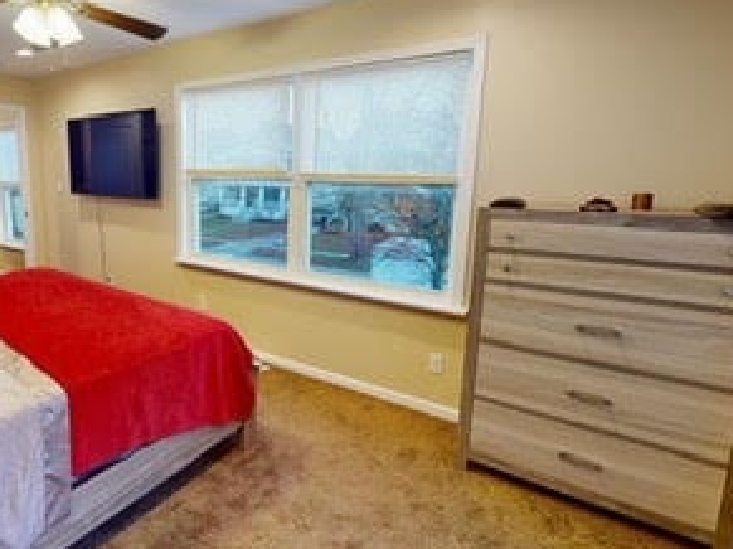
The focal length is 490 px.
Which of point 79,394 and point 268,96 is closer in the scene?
point 79,394

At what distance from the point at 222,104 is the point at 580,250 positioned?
2.40 meters

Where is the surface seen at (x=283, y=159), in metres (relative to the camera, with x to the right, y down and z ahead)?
(-0.62, -0.78, 3.25)

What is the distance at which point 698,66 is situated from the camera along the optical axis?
2.38 m

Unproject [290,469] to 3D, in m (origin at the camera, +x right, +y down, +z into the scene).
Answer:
(-0.41, 0.90, 2.34)

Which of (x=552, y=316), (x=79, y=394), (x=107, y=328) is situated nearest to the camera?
(x=79, y=394)

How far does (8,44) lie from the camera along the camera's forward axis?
2.82m

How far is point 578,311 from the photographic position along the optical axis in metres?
2.28

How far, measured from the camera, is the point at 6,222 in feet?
15.7

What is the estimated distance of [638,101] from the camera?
2472 millimetres

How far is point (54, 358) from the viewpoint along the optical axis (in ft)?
5.32

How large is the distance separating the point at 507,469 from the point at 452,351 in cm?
64

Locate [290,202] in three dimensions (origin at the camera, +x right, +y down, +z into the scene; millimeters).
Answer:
(-568, -483, 3232)

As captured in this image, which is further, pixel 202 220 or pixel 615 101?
pixel 202 220

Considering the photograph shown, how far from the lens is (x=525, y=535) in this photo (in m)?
2.23

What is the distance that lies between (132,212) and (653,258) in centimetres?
343

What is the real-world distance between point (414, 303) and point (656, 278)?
1118 mm

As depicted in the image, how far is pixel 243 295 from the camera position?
11.5ft

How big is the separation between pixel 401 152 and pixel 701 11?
4.14 ft

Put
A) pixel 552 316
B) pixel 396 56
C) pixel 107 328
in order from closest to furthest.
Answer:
1. pixel 107 328
2. pixel 552 316
3. pixel 396 56

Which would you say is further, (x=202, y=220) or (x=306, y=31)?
(x=202, y=220)

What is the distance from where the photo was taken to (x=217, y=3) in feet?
8.59

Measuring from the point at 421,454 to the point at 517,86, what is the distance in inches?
72.0
